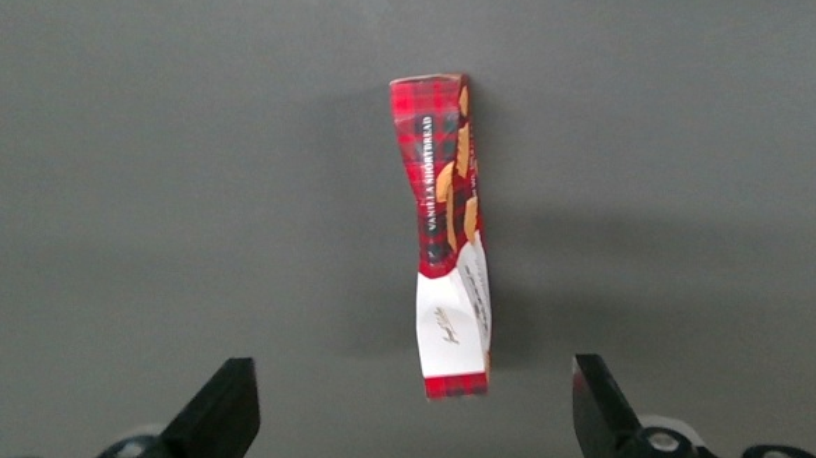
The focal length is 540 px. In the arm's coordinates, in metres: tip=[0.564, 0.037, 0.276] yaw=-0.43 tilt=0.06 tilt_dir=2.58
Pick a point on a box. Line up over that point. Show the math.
Box: pixel (447, 235)
Going straight down, the gripper lands at: (446, 224)
Gap right in the image ≈ 0.000 m
Gap up in the image ≈ -0.008 m
Image right, in the arm's axes = (cos(yaw), sin(yaw)) = (cos(-0.43), sin(-0.43)) = (0.909, -0.417)
Image up, in the arm's axes = (-sin(yaw), cos(yaw)) = (0.417, 0.909)
Move = gap right * image right + gap up * image up = 0.000 * (0.909, -0.417) + (-0.008) * (0.417, 0.909) = (-0.003, -0.007) m
Goal = tip + move = (0.564, 0.037) + (-0.003, -0.007) = (0.561, 0.030) m
Length of the move = sqrt((-0.003)^2 + (-0.007)^2) = 0.008 m
Lined up before the move (within 0.02 m)? 0.008 < 0.02, so yes
